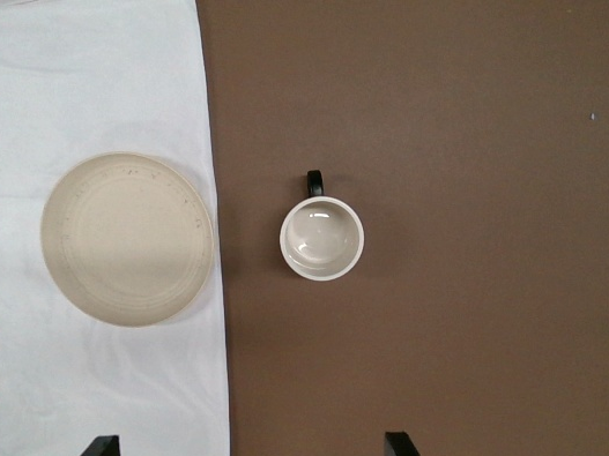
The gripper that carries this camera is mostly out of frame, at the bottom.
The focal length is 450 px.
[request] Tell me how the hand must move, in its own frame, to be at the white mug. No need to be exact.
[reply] 0.07 meters to the right, then 0.07 meters up, then 0.43 meters forward
